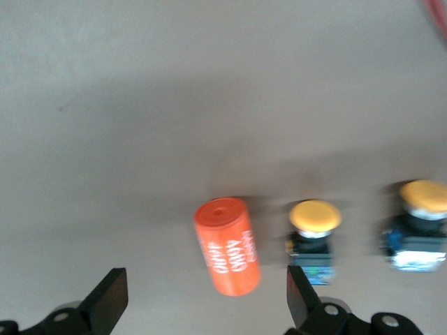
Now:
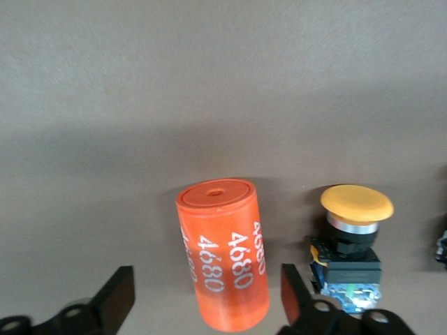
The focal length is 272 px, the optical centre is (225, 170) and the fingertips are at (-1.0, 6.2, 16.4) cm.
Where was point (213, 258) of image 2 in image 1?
[218, 254]
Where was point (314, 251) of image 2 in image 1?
[288, 245]
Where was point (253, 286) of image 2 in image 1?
[247, 269]
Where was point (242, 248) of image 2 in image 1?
[237, 248]
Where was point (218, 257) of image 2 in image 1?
[222, 254]
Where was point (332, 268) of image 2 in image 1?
[299, 257]
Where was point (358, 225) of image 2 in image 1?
[314, 232]
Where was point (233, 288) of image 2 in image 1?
[233, 271]
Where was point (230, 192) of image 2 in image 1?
[228, 213]
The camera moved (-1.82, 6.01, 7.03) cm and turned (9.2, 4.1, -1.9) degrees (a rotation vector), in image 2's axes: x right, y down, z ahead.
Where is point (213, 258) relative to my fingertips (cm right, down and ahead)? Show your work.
Match in image 1: (218, 254)
Lens distortion: small
Corrected for the turn = (218, 254) rotated by (-9.2, -4.1, 1.9) degrees = (194, 305)
Disparity in y = 305 - 258 = 47 px
Pixels from centre = 305 - 170 = 135 px
Depth = (focal length * move down - pixels from centre * move ahead) / disparity = (272 * 6.01 - 135 * 7.03) / 47 = (1634.72 - 949.05) / 47 = 685.67 / 47 = 14.6 cm
Right of the camera = (x - centre x) * depth / focal length = (213 - 225) * 14.6 / 272 = -0.6 cm
Down from the camera = (y - centre y) * depth / focal length = (258 - 170) * 14.6 / 272 = 4.7 cm
Offset = (right, down, depth) - fingertips = (-0.6, 4.7, 14.6) - (-1.0, 6.2, 16.4) = (0.4, -1.5, -1.8) cm
Would closing now pinch that exact spot? maybe
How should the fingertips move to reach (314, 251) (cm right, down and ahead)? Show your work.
Match in image 1: (288, 245)
Lens distortion: small
Corrected for the turn = (288, 245) rotated by (-9.2, -4.1, 1.9) degrees = (268, 295)
Disparity in x = 268 - 314 = -46 px
Pixels from centre = 268 - 225 = 43 px
Depth = (focal length * move right - pixels from centre * move ahead) / disparity = (272 * (-1.82) - 43 * 7.03) / (-46) = (-495.04 - 302.29) / (-46) = -797.33 / (-46) = 17.3 cm
Right of the camera = (x - centre x) * depth / focal length = (314 - 225) * 17.3 / 272 = 5.7 cm
Down from the camera = (y - centre y) * depth / focal length = (251 - 170) * 17.3 / 272 = 5.2 cm
Offset = (right, down, depth) - fingertips = (5.7, 5.2, 17.3) - (-1.0, 6.2, 16.4) = (6.7, -1.0, 0.9) cm
Would closing now pinch that exact spot? no
